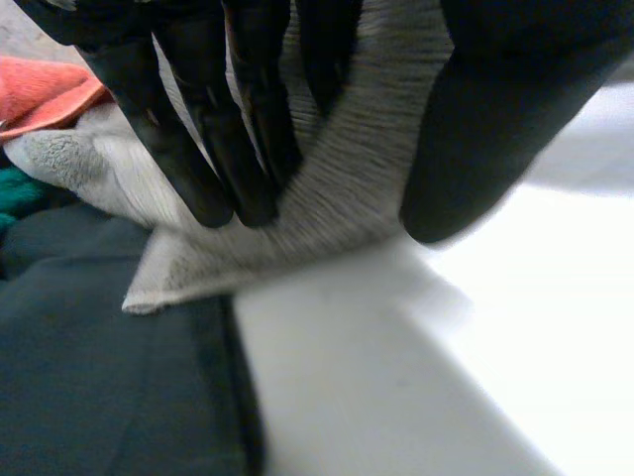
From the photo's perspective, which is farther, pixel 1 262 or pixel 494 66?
pixel 1 262

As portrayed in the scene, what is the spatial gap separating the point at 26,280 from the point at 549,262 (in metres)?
0.24

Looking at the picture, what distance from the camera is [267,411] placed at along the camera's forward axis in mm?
121

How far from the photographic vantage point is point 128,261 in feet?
0.62

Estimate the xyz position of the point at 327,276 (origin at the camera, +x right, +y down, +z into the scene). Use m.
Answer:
(0.004, 0.014, 0.156)

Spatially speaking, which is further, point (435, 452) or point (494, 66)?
point (435, 452)

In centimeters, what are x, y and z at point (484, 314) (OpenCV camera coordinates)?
(5.7, 2.5, 13.2)

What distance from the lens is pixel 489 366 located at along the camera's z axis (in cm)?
11.9

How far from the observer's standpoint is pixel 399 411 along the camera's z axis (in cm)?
11.5

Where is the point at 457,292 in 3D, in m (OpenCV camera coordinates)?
(0.050, 0.018, 0.140)

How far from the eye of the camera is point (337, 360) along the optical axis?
13.0 cm

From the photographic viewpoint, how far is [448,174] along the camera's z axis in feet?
0.27

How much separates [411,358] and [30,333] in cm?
15.3

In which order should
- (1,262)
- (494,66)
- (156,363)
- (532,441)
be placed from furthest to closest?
(1,262)
(156,363)
(532,441)
(494,66)

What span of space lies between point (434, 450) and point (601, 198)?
0.13 metres

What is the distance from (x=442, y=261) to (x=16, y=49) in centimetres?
58.4

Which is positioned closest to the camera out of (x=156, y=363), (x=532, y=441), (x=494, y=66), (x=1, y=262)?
(x=494, y=66)

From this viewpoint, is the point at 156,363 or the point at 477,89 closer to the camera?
the point at 477,89

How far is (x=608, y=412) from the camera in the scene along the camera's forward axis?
0.10m

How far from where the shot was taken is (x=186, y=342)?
14.6 centimetres

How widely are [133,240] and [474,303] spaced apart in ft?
0.54

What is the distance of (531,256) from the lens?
14.6 centimetres
